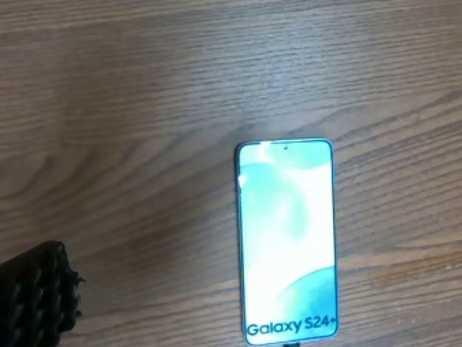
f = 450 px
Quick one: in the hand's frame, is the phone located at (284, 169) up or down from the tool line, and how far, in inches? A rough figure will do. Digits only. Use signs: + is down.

5

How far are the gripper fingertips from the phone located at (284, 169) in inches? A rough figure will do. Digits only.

10

